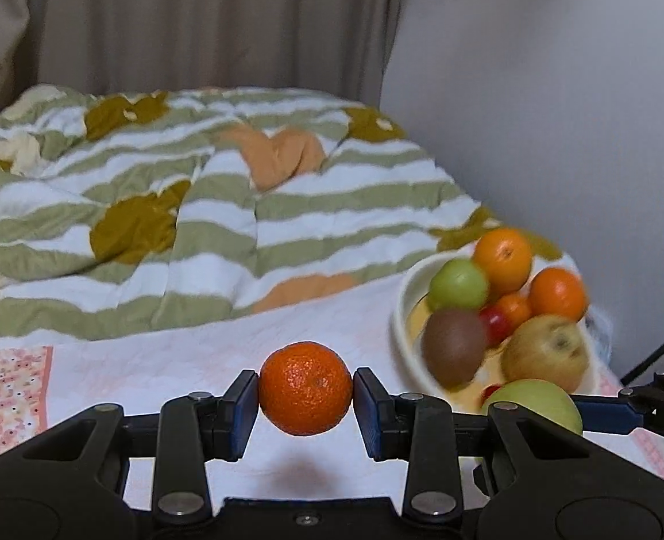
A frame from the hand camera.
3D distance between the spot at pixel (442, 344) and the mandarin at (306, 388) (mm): 195
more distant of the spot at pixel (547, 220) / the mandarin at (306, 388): spot at pixel (547, 220)
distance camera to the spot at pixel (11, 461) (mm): 60
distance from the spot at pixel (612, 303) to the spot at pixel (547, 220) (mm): 250
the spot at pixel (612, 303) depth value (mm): 798
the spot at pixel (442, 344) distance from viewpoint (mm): 312
